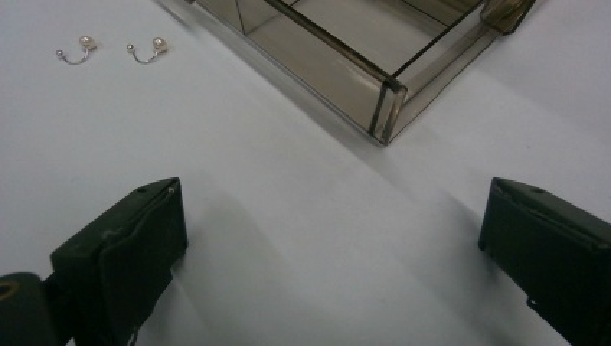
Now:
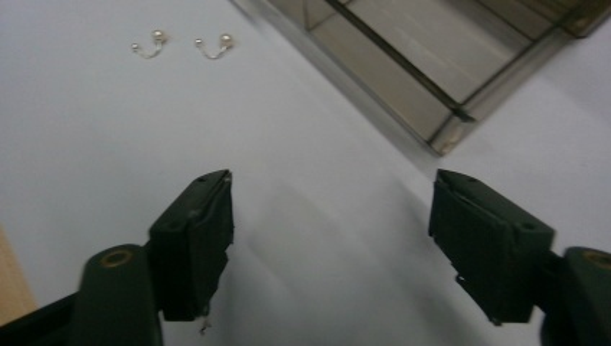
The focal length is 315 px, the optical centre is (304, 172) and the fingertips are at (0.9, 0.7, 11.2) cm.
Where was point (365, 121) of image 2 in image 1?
[304, 117]
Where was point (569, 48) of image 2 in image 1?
[499, 43]
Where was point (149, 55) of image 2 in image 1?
[76, 62]
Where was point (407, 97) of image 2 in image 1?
[344, 88]
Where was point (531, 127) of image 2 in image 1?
[474, 115]
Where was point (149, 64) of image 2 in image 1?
[76, 70]
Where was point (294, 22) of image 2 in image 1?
[231, 27]
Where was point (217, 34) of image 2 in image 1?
[150, 39]
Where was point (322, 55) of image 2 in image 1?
[259, 56]
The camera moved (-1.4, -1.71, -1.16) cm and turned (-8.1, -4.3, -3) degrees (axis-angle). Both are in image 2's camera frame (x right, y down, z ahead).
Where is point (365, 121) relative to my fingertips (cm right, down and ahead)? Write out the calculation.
In image 1: (304, 117)
Lens distortion: small
Without the rotation = (304, 117) rotated by (8.1, 4.3, 3) degrees = (332, 70)
Parallax in y = 70 - 121 = -51 px
Pixels from centre = 70 - 172 = -102 px
Depth = (focal length × move down - pixels from centre × move ahead) / parallax = (315 × (-1.71) - (-102) × (-1.16)) / (-51) = (-538.65 - 118.32) / (-51) = -656.97 / (-51) = 12.9 cm
Right of the camera = (x - centre x) × depth / focal length = (365 - 304) × 12.9 / 315 = 2.5 cm
Down from the camera = (y - centre y) × depth / focal length = (121 - 172) × 12.9 / 315 = -2.1 cm
From the fingertips = (right, down, depth) - fingertips = (2.5, -2.1, 12.9) - (0.9, 0.7, 11.2) = (1.6, -2.8, 1.7) cm
If I closed now, would that point be between the fingertips? no
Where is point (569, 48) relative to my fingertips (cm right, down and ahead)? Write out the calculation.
In image 1: (499, 43)
Lens distortion: small
Without the rotation = (499, 43) rotated by (8.1, 4.3, 3) degrees = (558, -9)
Parallax in y = -9 - 48 = -57 px
Pixels from centre = -9 - 172 = -181 px
Depth = (focal length × move down - pixels from centre × move ahead) / parallax = (315 × (-1.71) - (-181) × (-1.16)) / (-57) = (-538.65 - 209.96) / (-57) = -748.61 / (-57) = 13.1 cm
Right of the camera ≈ 11.2 cm
Down from the camera ≈ -5.2 cm
From the fingertips = (right, down, depth) - fingertips = (11.2, -5.2, 13.1) - (0.9, 0.7, 11.2) = (10.3, -5.9, 1.9) cm
If I closed now, would that point be between the fingertips? no
